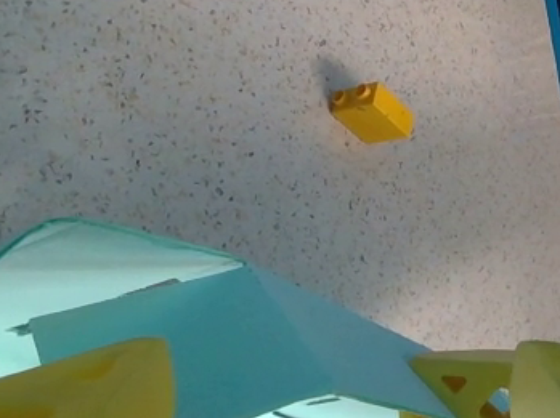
Which is farther from the spot the photo was taken from, the spot at (x=127, y=37) or the small orange-yellow brick located at (x=371, y=112)?
The small orange-yellow brick located at (x=371, y=112)
the depth at the spot at (x=207, y=36), in inches?
11.7in
Which has the lower depth value, the spot at (x=186, y=329) or the spot at (x=156, y=410)?
The spot at (x=156, y=410)
Checking: how far is the spot at (x=98, y=156) from my camera right now, in inches?
10.0in
What distance separates the small orange-yellow brick located at (x=371, y=112) from the spot at (x=207, y=36), in inches?
4.1in
